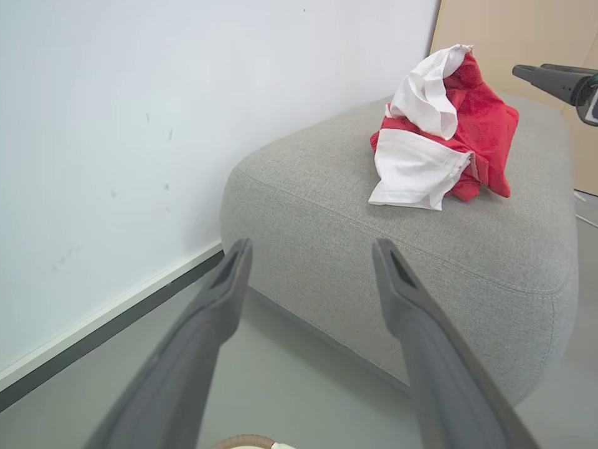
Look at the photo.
(1) Work out whether point (156,73) or point (387,45) is the more distant one.
Solution: Point (387,45).
(2) For point (132,363) and point (4,120), how much farther from the camera is the first?
Solution: 7.2 inches.
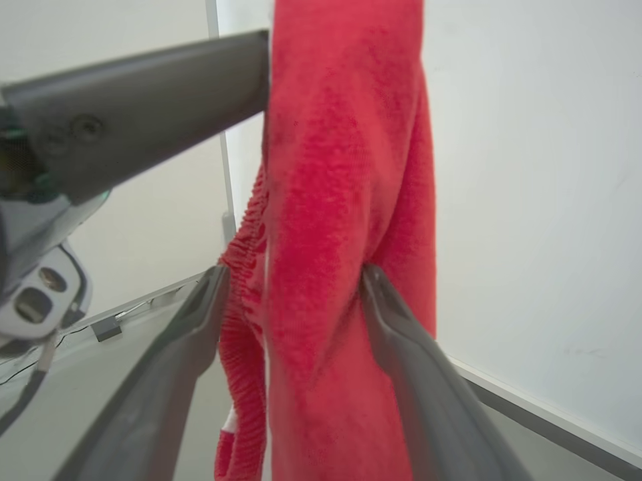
(3) Work out whether point (587,33) or point (478,155) is the more distant one.
Solution: Point (478,155).
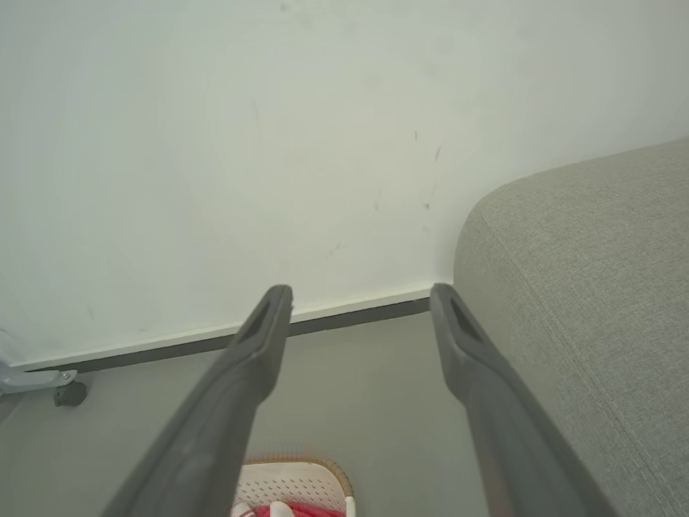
(4) Work out whether point (426,176) or point (49,300) is the more distant one.
Solution: Point (49,300).
